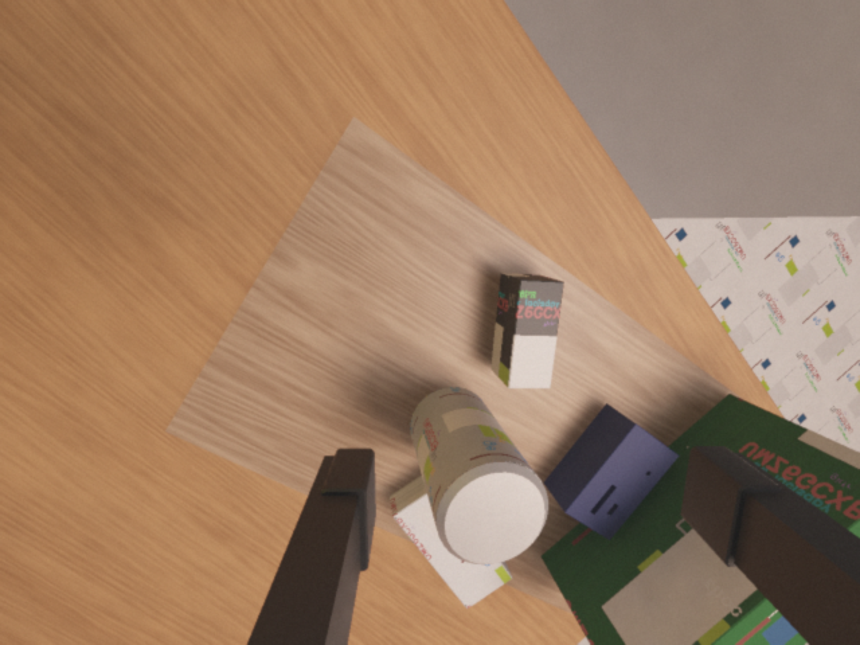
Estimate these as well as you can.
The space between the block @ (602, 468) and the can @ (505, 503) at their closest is 7.5 centimeters.
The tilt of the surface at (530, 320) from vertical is 90 degrees.
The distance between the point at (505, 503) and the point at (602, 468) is 14.2 centimeters.
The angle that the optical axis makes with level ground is 74 degrees.
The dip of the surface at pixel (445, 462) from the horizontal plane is 90 degrees.
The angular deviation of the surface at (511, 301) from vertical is 1 degree.
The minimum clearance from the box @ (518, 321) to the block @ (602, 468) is 8.0 centimeters.
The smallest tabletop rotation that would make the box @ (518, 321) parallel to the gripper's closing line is 87 degrees.
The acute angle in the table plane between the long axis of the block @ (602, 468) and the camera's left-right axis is 53 degrees.
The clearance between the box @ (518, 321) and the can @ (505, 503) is 2.3 centimeters.
